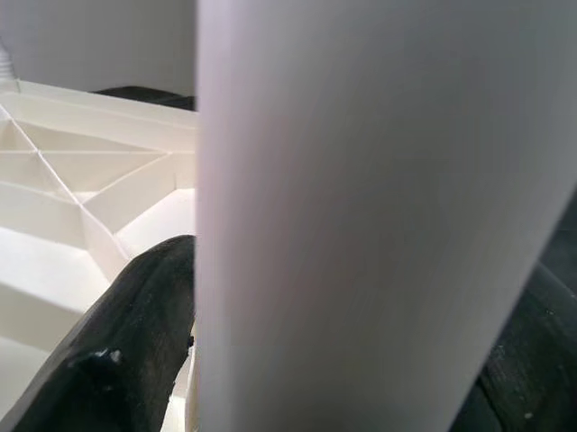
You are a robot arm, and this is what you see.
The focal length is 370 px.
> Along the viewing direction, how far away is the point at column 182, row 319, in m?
0.073 m
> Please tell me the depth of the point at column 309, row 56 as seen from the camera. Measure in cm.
4.9 cm
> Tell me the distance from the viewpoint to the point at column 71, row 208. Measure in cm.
24.1 cm
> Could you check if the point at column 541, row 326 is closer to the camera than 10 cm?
Yes
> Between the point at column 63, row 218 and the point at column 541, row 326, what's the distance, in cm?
26.9 cm
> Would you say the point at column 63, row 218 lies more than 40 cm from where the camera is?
No
